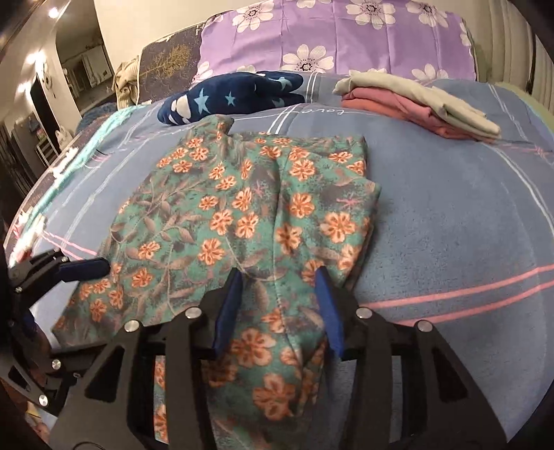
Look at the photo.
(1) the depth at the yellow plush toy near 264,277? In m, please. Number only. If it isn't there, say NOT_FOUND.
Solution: NOT_FOUND
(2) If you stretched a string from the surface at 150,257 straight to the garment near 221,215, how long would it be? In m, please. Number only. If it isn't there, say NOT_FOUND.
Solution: 0.059
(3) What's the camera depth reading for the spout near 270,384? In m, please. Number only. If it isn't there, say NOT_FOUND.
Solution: NOT_FOUND
